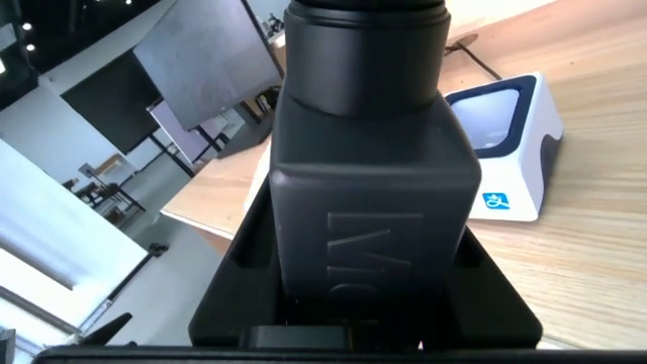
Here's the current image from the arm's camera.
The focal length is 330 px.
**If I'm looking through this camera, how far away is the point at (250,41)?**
785 mm

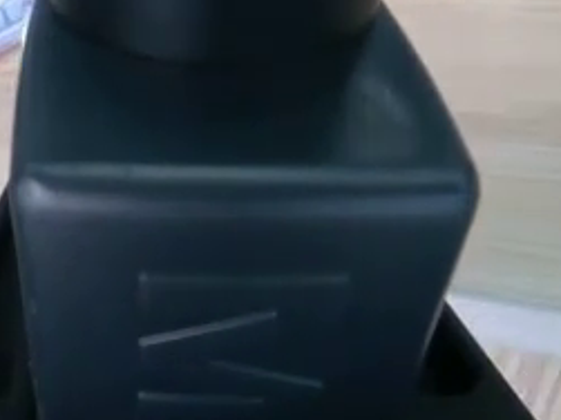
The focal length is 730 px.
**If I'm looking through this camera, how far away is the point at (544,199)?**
336 mm

